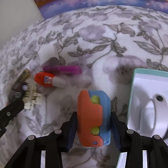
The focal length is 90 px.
> Could you check which is nearer to the camera, the spot at pixel <17, 110> or the spot at pixel <163, 134>?
The spot at pixel <163, 134>.
> Now find how far the spot at pixel <94, 131> is from the spot at pixel <64, 161>.
Around 4.2 inches.
> The spot at pixel <64, 161> and the spot at pixel <65, 23>: which of them is farther from the lens?
The spot at pixel <65, 23>.
> Judging by depth only, is the spot at pixel <160, 84> nearer to the viewer than the spot at pixel <94, 131>? Answer yes or no.
No.
